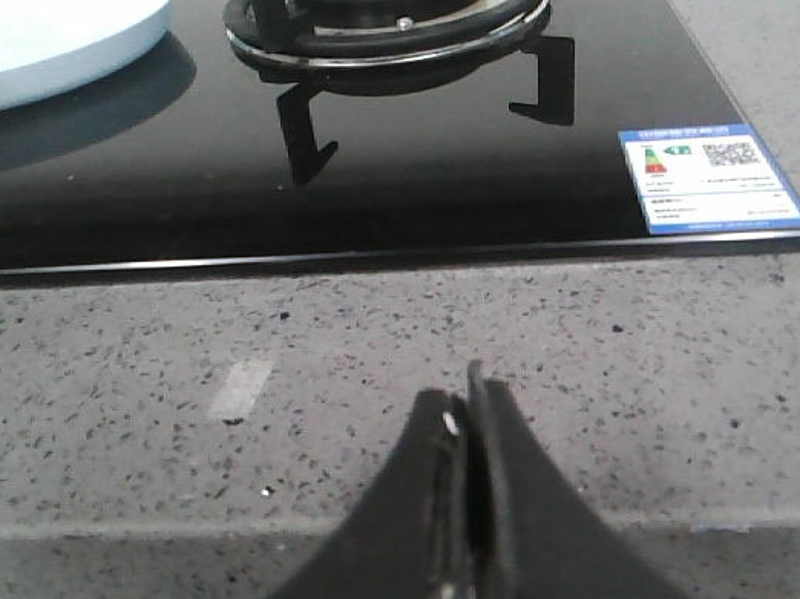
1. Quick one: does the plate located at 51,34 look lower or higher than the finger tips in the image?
Higher.
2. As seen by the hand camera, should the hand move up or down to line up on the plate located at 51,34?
Up.
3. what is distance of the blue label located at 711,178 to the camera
0.243 m.
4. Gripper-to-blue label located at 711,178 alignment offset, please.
0.080 m to the right, 0.003 m up.
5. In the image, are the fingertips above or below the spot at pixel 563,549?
Above.
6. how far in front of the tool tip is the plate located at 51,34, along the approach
0.333 m.
